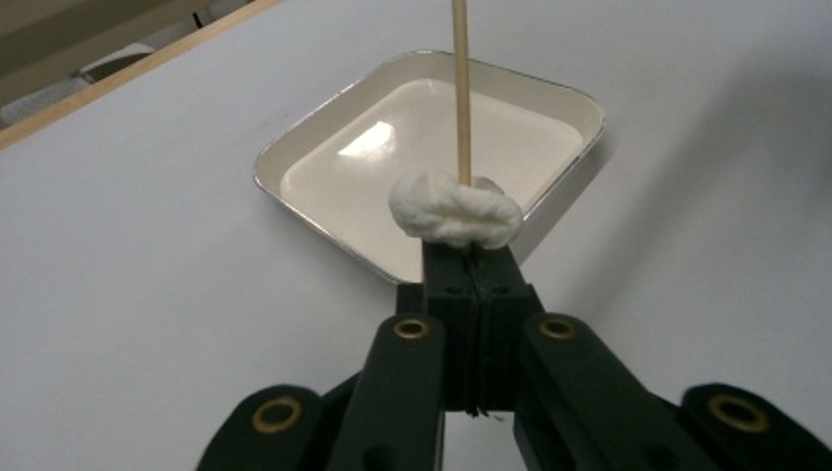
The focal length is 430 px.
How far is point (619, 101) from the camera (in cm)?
25.0
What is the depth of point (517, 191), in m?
0.22
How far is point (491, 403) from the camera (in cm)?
8.2
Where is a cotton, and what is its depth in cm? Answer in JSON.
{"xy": [448, 212], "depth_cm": 9.8}
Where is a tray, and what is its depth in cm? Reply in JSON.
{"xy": [379, 132], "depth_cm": 26.5}
